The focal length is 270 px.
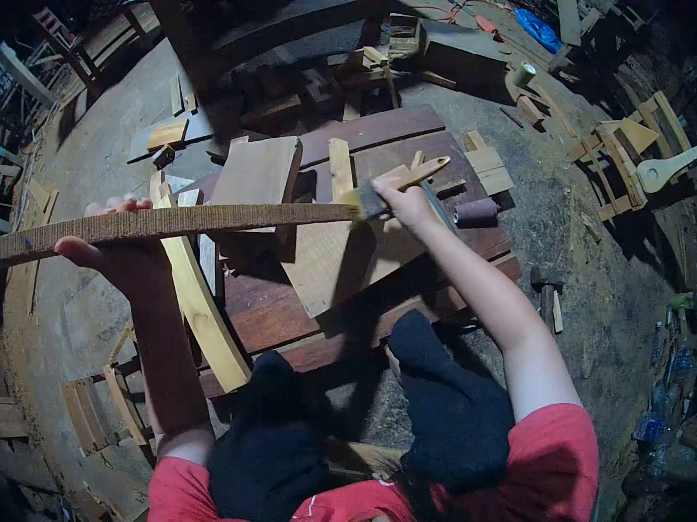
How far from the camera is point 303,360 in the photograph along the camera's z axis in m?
0.505

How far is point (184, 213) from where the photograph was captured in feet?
0.626

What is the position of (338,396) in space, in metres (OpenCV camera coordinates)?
(-0.024, 0.325, 0.583)

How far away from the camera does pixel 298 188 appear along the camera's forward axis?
559mm

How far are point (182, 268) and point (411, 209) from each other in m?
0.439

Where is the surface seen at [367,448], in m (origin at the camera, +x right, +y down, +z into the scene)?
(0.043, 0.427, 0.497)

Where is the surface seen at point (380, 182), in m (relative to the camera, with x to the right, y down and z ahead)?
(0.047, -0.118, 0.387)

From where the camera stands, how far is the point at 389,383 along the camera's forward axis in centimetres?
59.0

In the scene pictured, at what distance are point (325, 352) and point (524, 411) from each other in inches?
15.73

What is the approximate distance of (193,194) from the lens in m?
0.559

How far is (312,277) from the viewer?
478 millimetres

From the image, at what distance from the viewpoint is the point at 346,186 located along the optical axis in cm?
53.9

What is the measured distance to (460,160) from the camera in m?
0.599

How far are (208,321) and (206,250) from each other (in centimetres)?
16.1

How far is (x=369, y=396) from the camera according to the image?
23.11 inches

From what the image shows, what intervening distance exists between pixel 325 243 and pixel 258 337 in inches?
9.36
